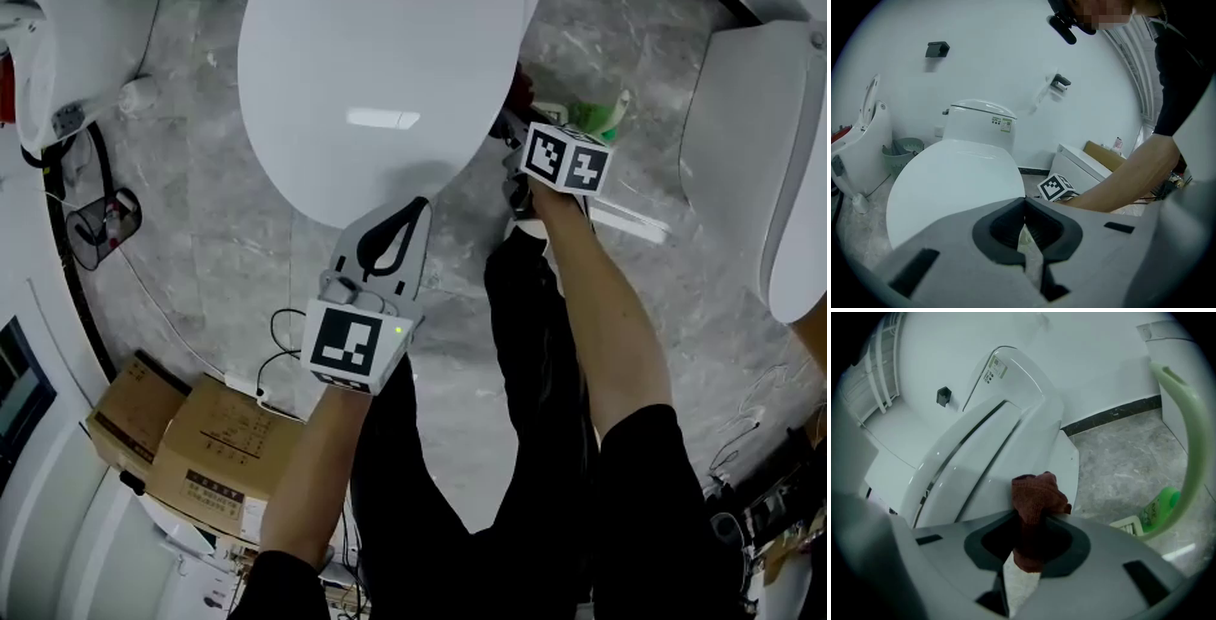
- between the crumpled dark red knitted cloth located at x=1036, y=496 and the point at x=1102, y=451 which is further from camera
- The more distant is the point at x=1102, y=451.
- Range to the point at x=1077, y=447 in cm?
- It's 55.2 centimetres away.
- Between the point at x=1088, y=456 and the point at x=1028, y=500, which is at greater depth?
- The point at x=1088, y=456 is further.
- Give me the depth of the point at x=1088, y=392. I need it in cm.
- Approximately 39.4 centimetres.
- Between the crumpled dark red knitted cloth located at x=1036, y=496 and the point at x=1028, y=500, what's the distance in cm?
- 0.9 centimetres or so.
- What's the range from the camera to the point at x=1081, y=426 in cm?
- Somewhere near 57.8 centimetres.
